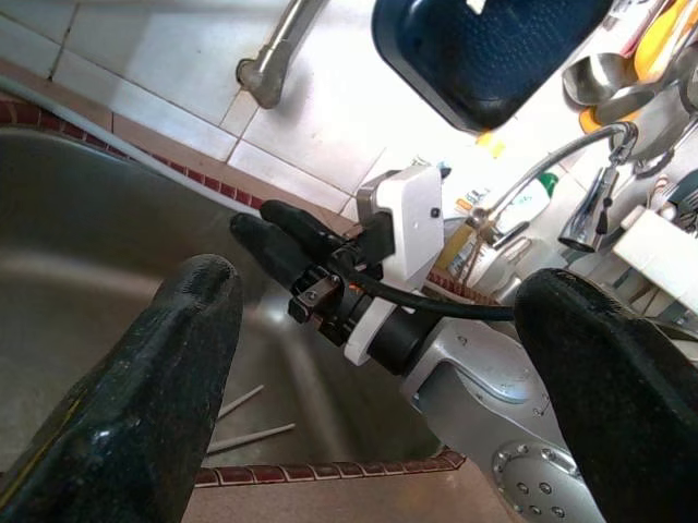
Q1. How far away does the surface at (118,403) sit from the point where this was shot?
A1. Around 5.6 centimetres

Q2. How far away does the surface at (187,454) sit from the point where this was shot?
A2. Around 7.1 centimetres

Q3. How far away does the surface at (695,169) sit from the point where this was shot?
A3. Around 83.3 centimetres

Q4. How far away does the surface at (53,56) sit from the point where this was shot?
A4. Around 40.8 centimetres

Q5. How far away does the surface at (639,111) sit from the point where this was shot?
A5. Around 72.8 centimetres

